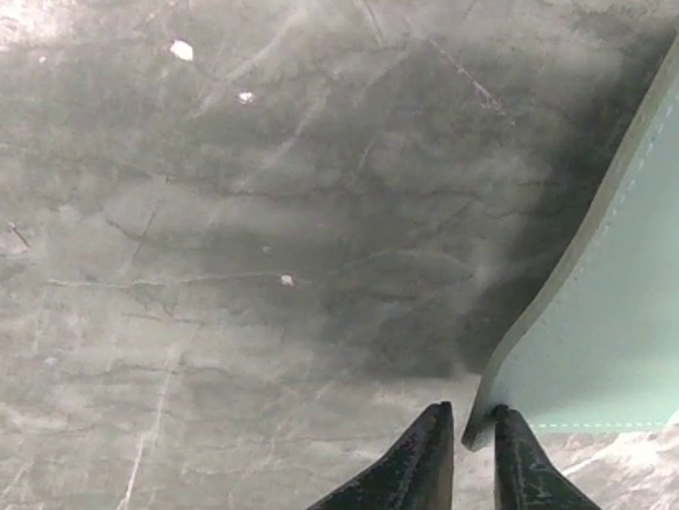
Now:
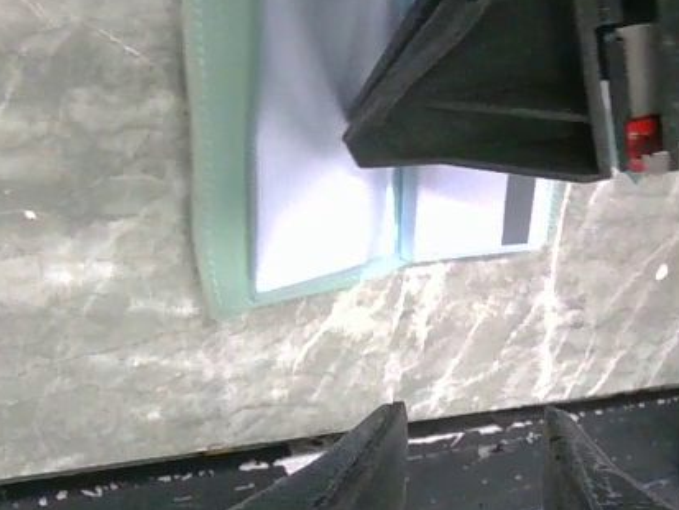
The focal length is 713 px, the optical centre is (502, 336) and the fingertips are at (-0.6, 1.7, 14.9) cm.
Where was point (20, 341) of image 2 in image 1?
[238, 414]
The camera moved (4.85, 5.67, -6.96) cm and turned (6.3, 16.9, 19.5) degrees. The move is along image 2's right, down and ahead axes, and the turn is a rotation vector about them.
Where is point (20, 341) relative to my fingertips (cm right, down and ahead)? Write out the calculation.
Match in image 1: (238, 414)
Lens distortion: small
Without the rotation = (238, 414) rotated by (-6.3, -16.9, -19.5) degrees = (21, 656)
Shift in y = 656 - 341 = 315 px
Pixels from centre = 656 - 336 = 320 px
Depth = (focal length * move down - pixels from centre * move ahead) / shift = (713 * 5.67 - 320 * (-6.96)) / 315 = (4042.71 - (-2227.2)) / 315 = 6269.91 / 315 = 19.9 cm
Right of the camera: about -13.6 cm
Down from the camera: about 0.1 cm
Offset = (right, down, depth) - fingertips = (-13.6, 0.1, 19.9) - (-0.6, 1.7, 14.9) = (-13.0, -1.6, 5.0) cm
Would the fingertips close on that exact spot? no
